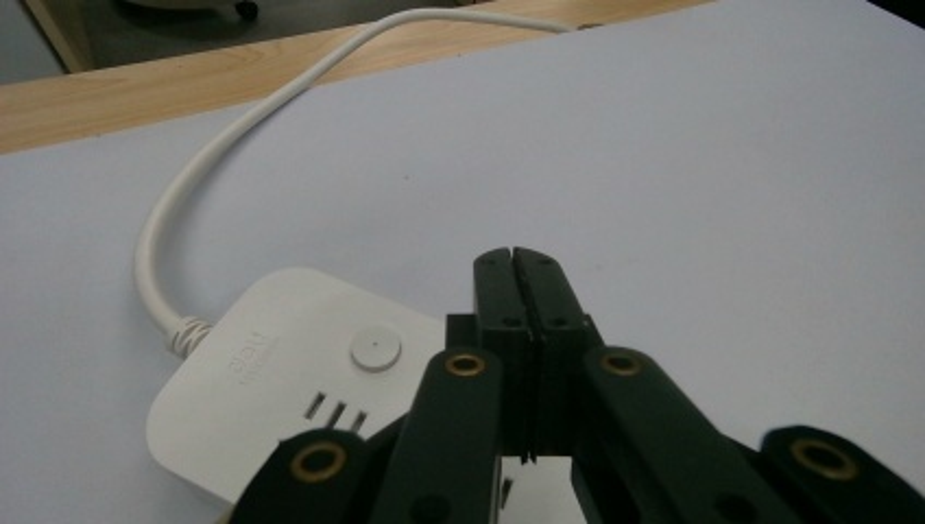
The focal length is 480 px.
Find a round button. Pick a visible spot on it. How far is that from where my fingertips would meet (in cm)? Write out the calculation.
Where the fingertips would meet: at (503, 293), depth ≈ 11.4 cm
Round button: at (376, 341), depth ≈ 13.8 cm
Forward = object depth − fingertip depth = 13.8 − 11.4 = 2.4 cm
Right of the fingertips ≈ -3.5 cm
Down from the fingertips ≈ 1.6 cm
Total distance = √(forward² + right² + down²) = √(2.4² + (-3.5)² + 1.6²) = 4.5 cm
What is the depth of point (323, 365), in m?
0.134
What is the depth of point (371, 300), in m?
0.149
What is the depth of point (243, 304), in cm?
14.3
